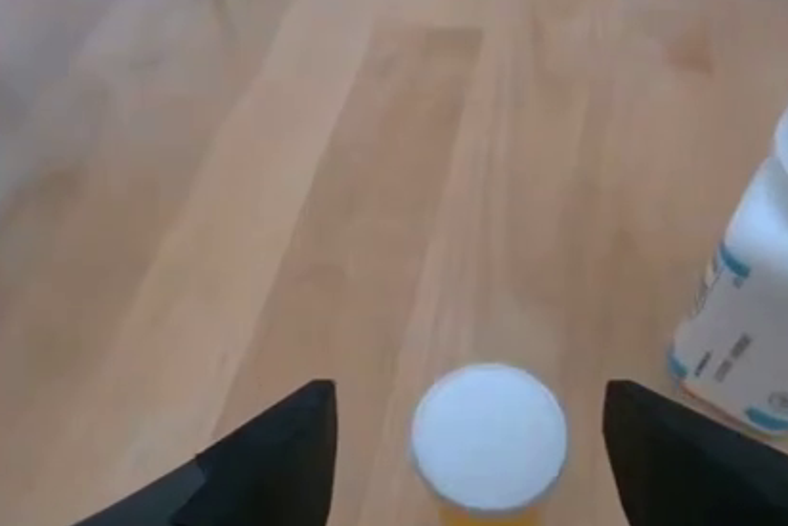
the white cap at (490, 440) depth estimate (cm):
10.7
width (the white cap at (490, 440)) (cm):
2.7
